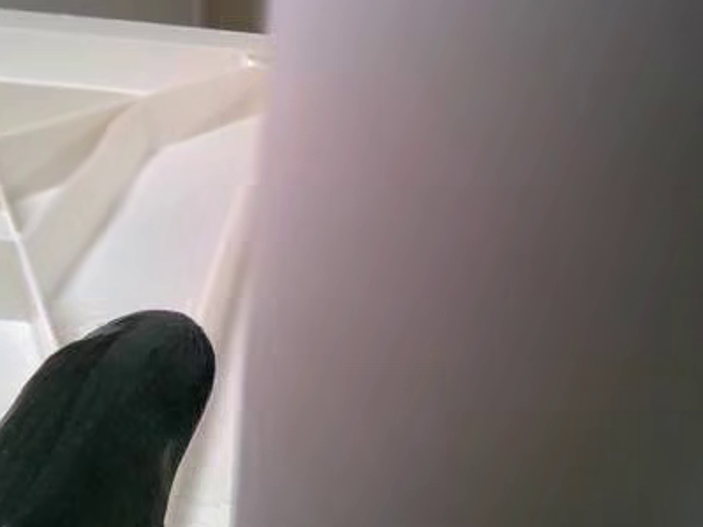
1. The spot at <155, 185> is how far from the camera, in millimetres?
301
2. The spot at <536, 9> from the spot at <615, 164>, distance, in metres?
0.015
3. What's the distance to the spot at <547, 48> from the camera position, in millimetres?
61
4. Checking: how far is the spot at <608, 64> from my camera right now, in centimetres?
5.8
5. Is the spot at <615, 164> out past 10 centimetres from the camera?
No
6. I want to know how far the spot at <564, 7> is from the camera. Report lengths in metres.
0.059
